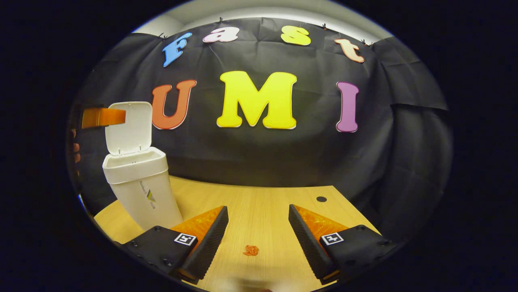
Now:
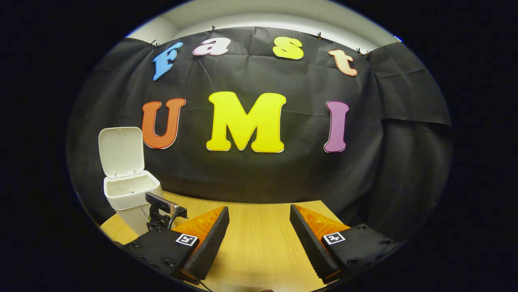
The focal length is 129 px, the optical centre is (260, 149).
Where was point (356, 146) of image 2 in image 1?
[367, 129]
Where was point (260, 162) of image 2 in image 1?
[272, 140]
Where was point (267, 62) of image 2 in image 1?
[276, 47]
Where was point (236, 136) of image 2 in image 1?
[247, 112]
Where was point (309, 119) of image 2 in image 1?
[320, 97]
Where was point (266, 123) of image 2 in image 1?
[278, 99]
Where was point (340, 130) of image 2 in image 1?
[351, 110]
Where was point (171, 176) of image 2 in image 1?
[178, 156]
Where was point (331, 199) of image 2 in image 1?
[344, 184]
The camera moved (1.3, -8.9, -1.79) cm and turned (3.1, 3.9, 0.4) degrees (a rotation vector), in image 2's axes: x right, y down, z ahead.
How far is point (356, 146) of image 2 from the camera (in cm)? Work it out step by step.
Match in image 1: (367, 129)
Lens distortion: too large to triangulate
Depth by eye ≈ 63.9 cm
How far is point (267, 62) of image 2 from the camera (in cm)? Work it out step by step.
Match in image 1: (276, 47)
Lens distortion: too large to triangulate
Depth by eye ≈ 57.7 cm
